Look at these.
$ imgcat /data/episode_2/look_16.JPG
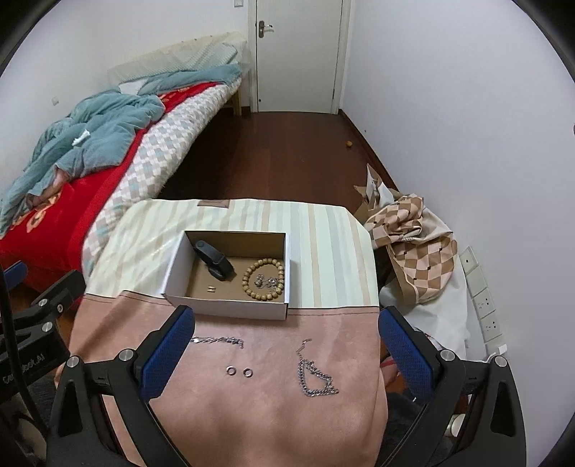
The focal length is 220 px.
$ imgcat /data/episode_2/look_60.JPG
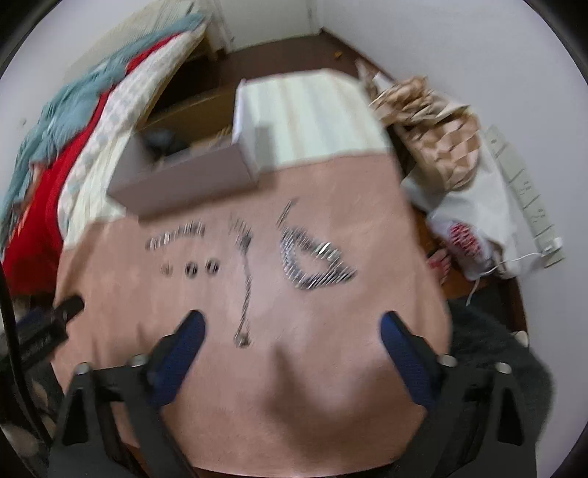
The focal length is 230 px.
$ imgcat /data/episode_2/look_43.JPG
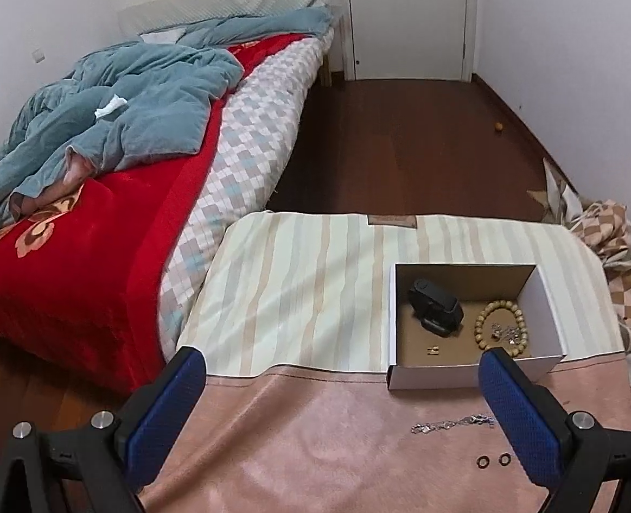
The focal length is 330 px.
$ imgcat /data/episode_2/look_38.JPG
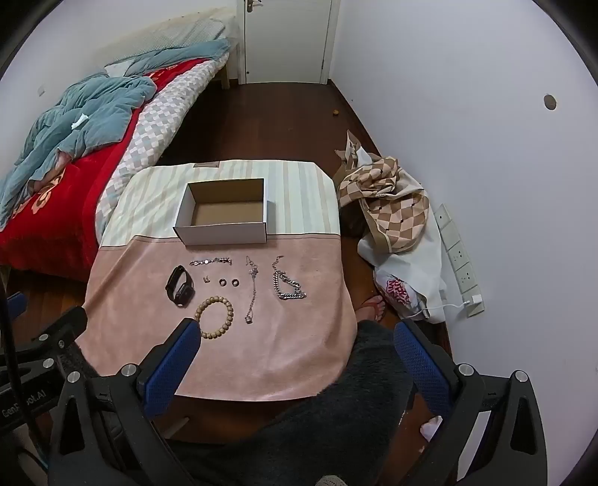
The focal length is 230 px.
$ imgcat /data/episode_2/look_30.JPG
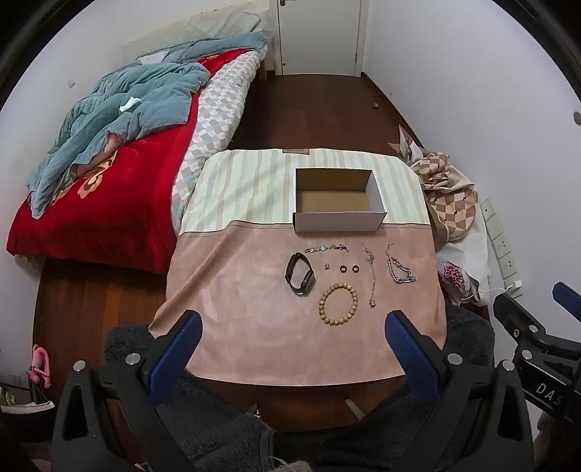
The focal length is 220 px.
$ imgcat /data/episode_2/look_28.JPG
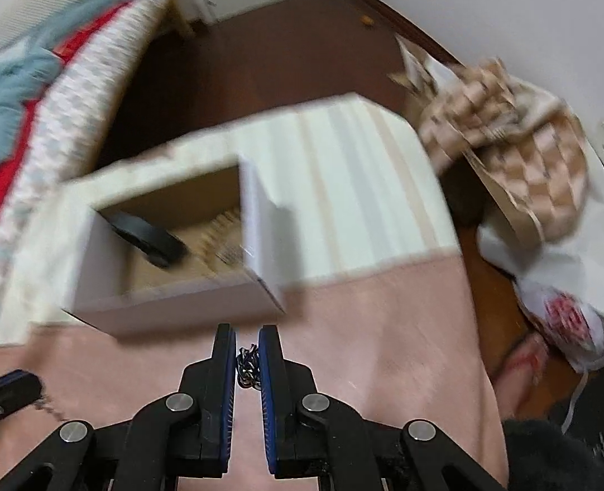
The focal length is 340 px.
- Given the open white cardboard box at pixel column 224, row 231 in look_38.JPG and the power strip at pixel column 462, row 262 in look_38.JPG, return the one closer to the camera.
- the open white cardboard box
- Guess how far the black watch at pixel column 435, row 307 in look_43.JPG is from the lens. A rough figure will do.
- 339 millimetres
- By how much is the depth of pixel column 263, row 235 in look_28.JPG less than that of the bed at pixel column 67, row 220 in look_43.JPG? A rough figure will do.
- 255 millimetres
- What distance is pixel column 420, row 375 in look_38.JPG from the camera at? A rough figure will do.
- 76 millimetres
